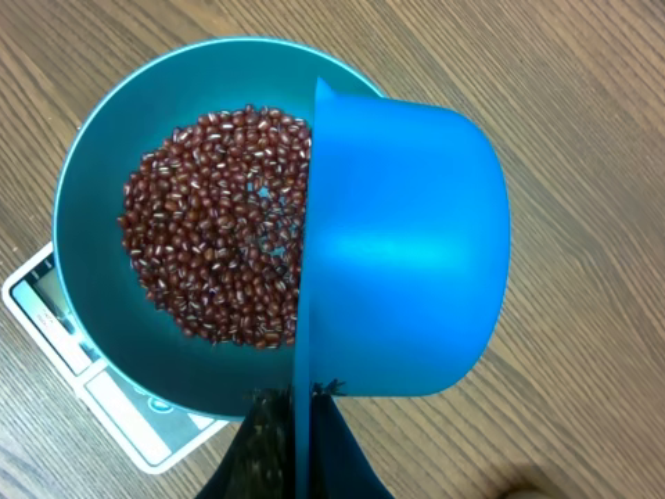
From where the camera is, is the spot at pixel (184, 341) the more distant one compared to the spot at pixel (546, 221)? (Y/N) N
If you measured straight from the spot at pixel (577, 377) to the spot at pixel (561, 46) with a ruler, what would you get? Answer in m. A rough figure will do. They're about 0.23 m apart.
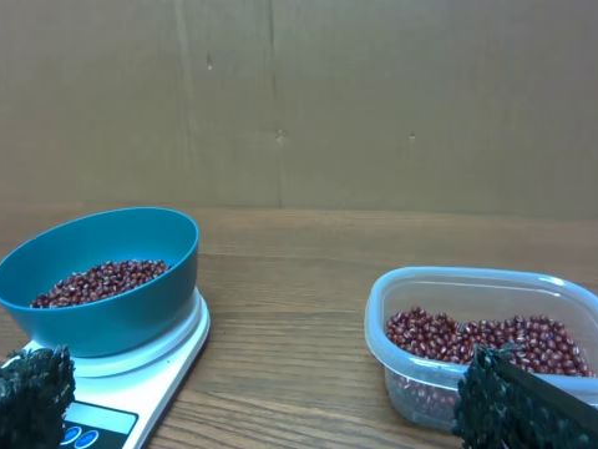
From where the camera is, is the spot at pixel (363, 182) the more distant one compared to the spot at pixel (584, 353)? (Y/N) Y
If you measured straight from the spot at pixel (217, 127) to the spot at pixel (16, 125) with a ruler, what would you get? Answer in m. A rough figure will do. They're about 0.39 m apart.
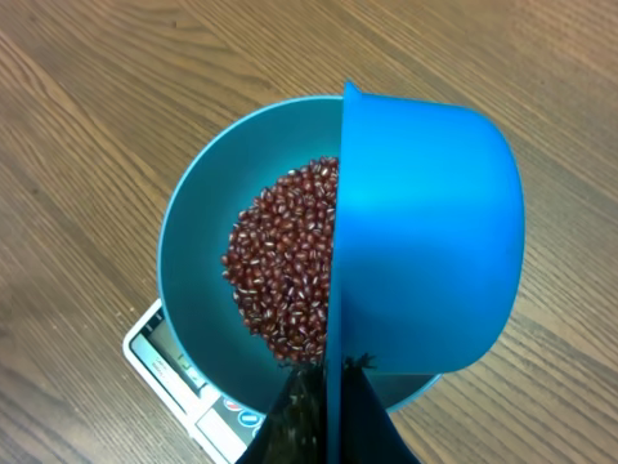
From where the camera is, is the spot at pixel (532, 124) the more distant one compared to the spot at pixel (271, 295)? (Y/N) Y
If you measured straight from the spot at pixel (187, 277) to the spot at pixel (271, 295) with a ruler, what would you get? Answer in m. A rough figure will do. They're about 0.05 m apart.
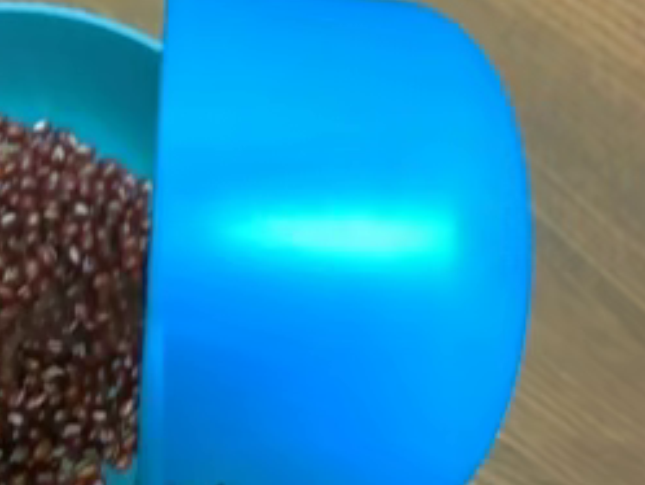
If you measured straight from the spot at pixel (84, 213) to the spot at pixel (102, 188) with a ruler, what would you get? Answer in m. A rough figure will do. They're about 0.01 m apart.
